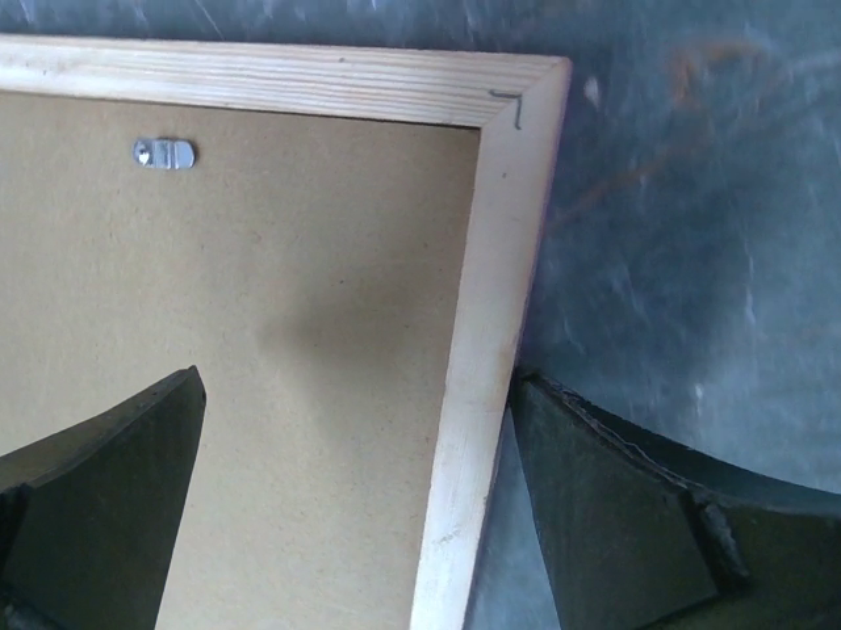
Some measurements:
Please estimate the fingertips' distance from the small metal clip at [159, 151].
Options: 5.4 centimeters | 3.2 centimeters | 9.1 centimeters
9.1 centimeters
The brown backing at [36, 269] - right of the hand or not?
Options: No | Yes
No
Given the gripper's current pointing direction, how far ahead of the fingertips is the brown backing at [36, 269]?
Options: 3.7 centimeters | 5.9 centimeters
5.9 centimeters
